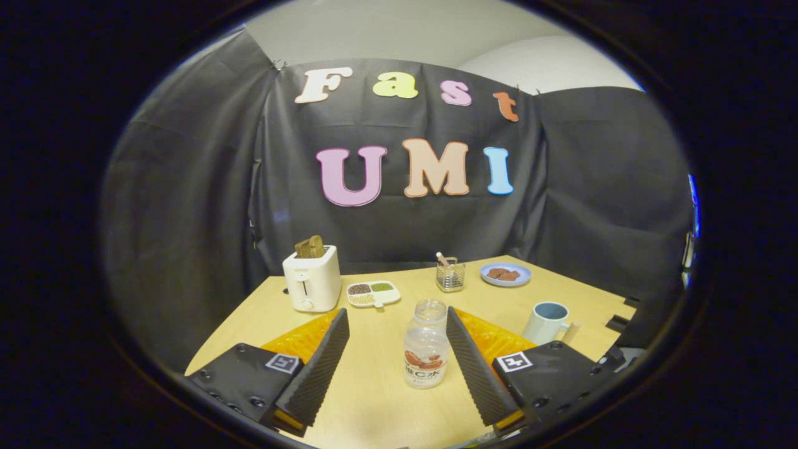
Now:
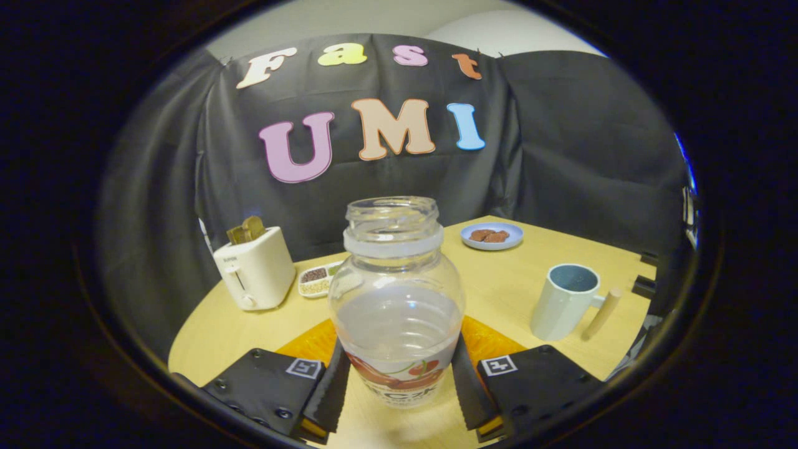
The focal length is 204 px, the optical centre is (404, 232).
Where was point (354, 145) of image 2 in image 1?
[401, 181]
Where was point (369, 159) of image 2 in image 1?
[412, 196]
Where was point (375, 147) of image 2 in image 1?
[418, 186]
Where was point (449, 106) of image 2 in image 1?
[486, 150]
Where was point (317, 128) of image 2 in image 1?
[371, 160]
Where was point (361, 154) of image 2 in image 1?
[406, 191]
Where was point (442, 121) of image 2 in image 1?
[478, 164]
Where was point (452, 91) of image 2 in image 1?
[490, 134]
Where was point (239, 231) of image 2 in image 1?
[304, 246]
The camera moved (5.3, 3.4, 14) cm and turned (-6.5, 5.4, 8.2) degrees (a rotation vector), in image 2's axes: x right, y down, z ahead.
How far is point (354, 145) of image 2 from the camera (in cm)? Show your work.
In image 1: (401, 181)
Lens distortion: too large to triangulate
Depth ≈ 68.2 cm
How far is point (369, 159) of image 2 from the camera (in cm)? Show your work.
In image 1: (412, 196)
Lens distortion: too large to triangulate
Depth ≈ 71.7 cm
